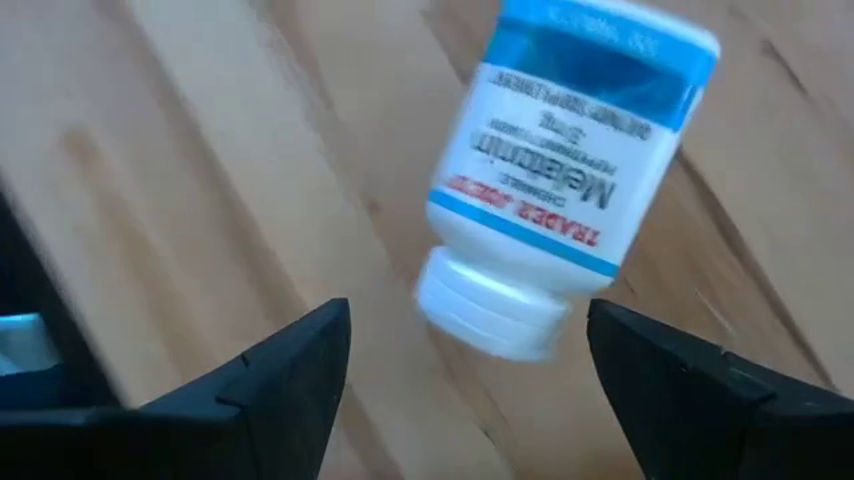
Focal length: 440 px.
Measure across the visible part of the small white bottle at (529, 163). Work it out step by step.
Real size ≈ 4.8 cm
Opposite edges: (455, 133), (645, 211)
Size in the image = √((645 − 455)² + (211 − 133)²) = 205 px
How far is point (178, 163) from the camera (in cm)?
17.2
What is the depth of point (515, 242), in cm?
10.0
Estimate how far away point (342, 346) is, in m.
0.097
